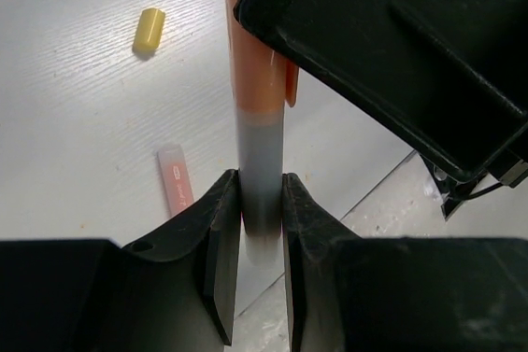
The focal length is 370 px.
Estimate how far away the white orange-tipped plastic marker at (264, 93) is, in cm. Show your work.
Real span ~ 1.9 cm
Opposite edges: (234, 94), (296, 92)
Span in the image = sqrt((296 - 234)**2 + (94 - 92)**2) = 62 px
Distance from the camera = focal length * real span / span in the image = 370 * 1.9 / 62 = 11.3 cm
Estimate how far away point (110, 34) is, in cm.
34.3
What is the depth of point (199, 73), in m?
0.381
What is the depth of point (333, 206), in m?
0.441
